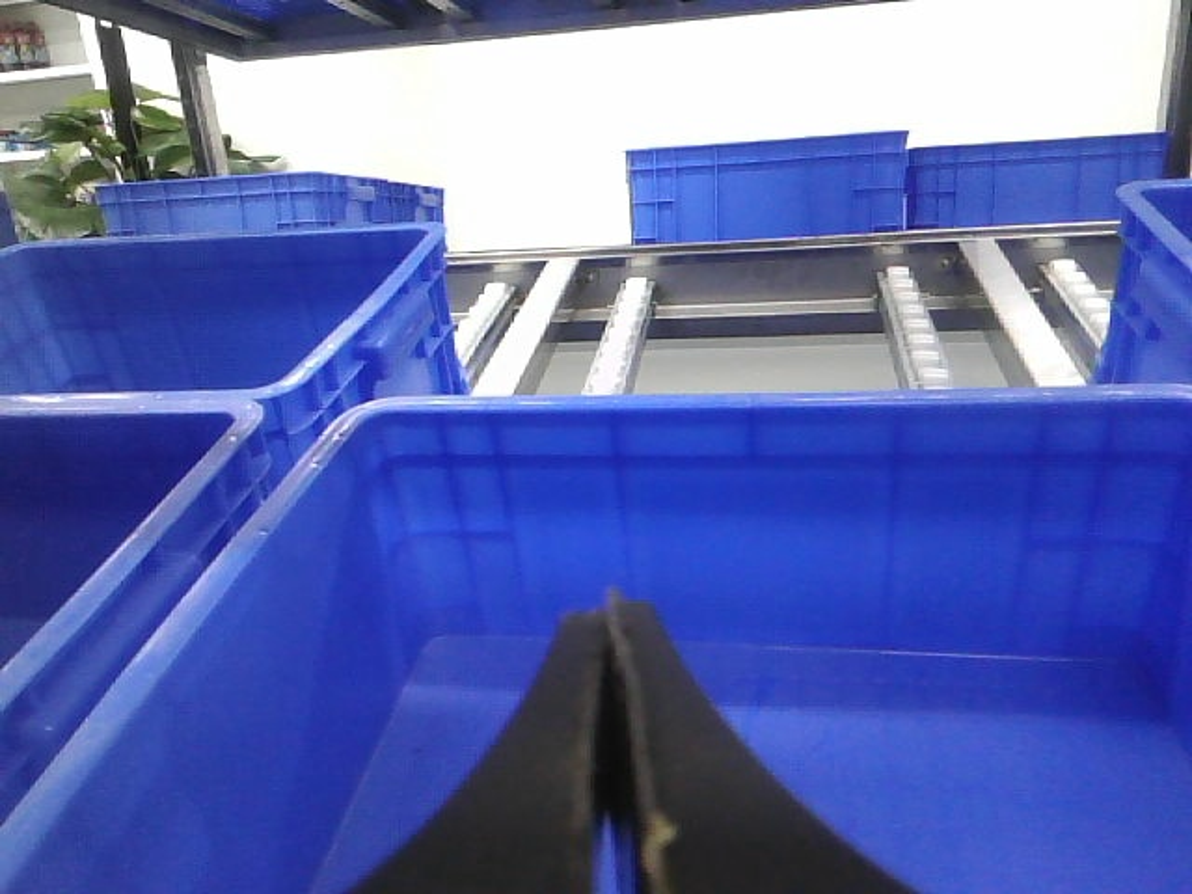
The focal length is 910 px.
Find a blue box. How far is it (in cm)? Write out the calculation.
Pixel: (816, 185)
Edges: (631, 197), (905, 180)
Size in pixels = √((905 - 631)² + (197 - 180)²) = 275 px
Physical size ≈ 42.1 cm
Depth = focal length × physical size / size in pixels = 910 × 42.1 / 275 = 139.3 cm
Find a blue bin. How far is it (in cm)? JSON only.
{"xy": [921, 591], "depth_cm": 48.9}
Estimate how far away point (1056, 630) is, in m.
0.488
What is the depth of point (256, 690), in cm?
38.0
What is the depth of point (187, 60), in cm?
202.1
